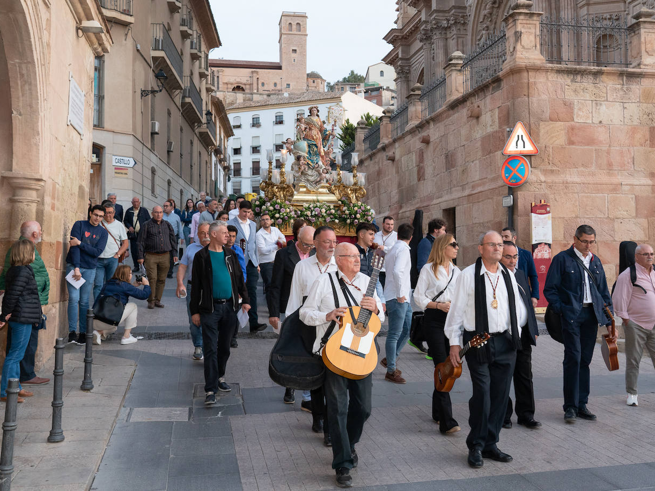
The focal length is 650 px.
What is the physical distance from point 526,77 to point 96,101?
15.2 m

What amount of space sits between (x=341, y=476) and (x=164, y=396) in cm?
304

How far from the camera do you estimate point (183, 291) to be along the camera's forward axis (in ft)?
26.9

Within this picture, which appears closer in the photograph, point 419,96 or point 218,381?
point 218,381

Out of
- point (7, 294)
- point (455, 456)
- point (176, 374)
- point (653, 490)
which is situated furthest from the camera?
point (176, 374)

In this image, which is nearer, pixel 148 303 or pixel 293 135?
pixel 148 303

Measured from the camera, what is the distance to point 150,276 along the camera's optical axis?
40.6 feet

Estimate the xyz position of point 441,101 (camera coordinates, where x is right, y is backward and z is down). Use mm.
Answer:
(2993, -16992, -3772)

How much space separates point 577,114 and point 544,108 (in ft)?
2.28

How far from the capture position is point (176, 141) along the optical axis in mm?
31648

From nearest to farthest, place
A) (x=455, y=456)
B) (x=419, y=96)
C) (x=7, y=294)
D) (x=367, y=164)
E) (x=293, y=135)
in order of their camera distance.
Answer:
(x=455, y=456) → (x=7, y=294) → (x=419, y=96) → (x=367, y=164) → (x=293, y=135)

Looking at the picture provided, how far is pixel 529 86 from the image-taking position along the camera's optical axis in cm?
1256

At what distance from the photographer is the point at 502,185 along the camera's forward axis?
12965mm

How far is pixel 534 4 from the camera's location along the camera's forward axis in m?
21.1

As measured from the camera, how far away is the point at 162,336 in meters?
10.2

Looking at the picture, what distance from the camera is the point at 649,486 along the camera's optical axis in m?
4.45

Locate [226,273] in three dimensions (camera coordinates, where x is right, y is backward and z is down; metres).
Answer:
(-1.07, -6.89, 0.30)

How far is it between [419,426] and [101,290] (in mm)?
5523

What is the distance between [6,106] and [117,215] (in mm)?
7465

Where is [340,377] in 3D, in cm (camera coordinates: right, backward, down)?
(10, -467, 95)

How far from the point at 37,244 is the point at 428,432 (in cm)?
500

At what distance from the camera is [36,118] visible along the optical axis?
757cm

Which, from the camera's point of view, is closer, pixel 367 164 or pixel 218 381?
pixel 218 381
